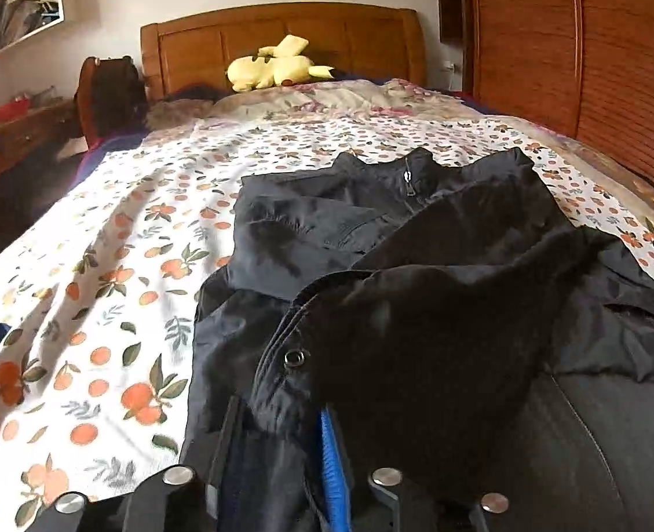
Question: Compute the depth of the surface at (51,77) in camera coordinates.
Answer: About 54.9 in.

Question: How long would a straight line from the surface at (178,283) to the surface at (10,236) be?
Answer: About 45.3 in.

Question: depth check: the surface at (213,31) beyond the surface at (296,466)? Answer yes or no.
Answer: Yes.

Question: Please tell me the depth of the surface at (10,236) as seen from the camera.
Answer: About 36.1 in.

Question: closest to cam between the surface at (511,408) and the surface at (178,283)?
Answer: The surface at (511,408).

Question: what is distance of the surface at (247,220) to the camera
Answer: About 14.6 in.

